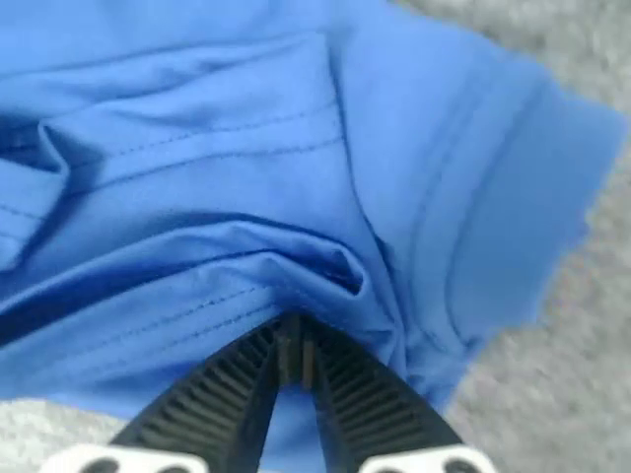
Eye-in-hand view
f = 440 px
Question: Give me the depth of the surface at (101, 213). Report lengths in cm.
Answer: around 11.9cm

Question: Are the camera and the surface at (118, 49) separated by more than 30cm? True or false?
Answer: false

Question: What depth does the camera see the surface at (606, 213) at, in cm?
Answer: around 11.9cm

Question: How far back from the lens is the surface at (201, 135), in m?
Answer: around 0.117m

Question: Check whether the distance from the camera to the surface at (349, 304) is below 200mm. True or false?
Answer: true

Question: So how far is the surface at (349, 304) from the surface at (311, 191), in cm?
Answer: around 3.2cm

